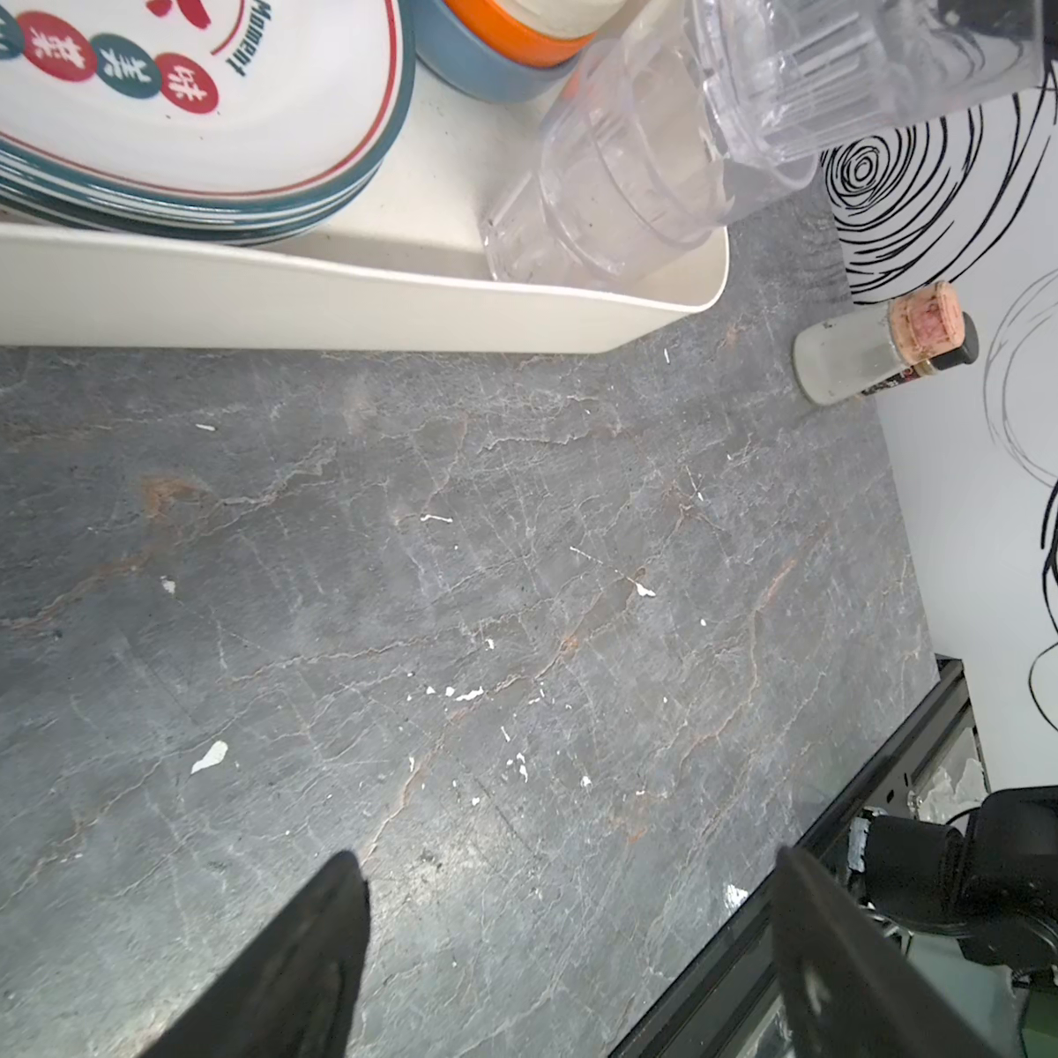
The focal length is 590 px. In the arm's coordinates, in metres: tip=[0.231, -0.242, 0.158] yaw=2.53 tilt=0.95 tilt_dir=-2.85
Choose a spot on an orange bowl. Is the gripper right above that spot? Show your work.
Orange bowl: at (517, 41)
Going straight down, the gripper lands at: (279, 777)
Offset right in the image ≈ 0.051 m
Offset up in the image ≈ 0.286 m
Image right, in the arm's axes = (cos(yaw), sin(yaw)) = (cos(2.53), sin(2.53)) = (-0.819, 0.574)
Image up, in the arm's axes = (-sin(yaw), cos(yaw)) = (-0.574, -0.819)
Move = offset right × image right + offset up × image up = 0.051 × (-0.819, 0.574) + 0.286 × (-0.574, -0.819) = (-0.206, -0.205) m
Target = tip + move = (0.231, -0.242) + (-0.206, -0.205) = (0.025, -0.447) m
Distance to move = √((-0.206)² + (-0.205)²) = 0.291 m
Lined up (within 0.02 m)? 0.291 ≥ 0.02, so no
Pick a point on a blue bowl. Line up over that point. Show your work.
Blue bowl: at (458, 56)
Going straight down, the gripper lands at: (279, 777)
Offset right in the image ≈ 0.035 m
Offset up in the image ≈ 0.285 m
Image right, in the arm's axes = (cos(yaw), sin(yaw)) = (cos(2.53), sin(2.53)) = (-0.819, 0.574)
Image up, in the arm's axes = (-sin(yaw), cos(yaw)) = (-0.574, -0.819)
Move = offset right × image right + offset up × image up = 0.035 × (-0.819, 0.574) + 0.285 × (-0.574, -0.819) = (-0.192, -0.213) m
Target = tip + move = (0.231, -0.242) + (-0.192, -0.213) = (0.039, -0.455) m
Distance to move = √((-0.192)² + (-0.213)²) = 0.287 m
Lined up before the move (within 0.02 m)? 0.287 ≥ 0.02, so no
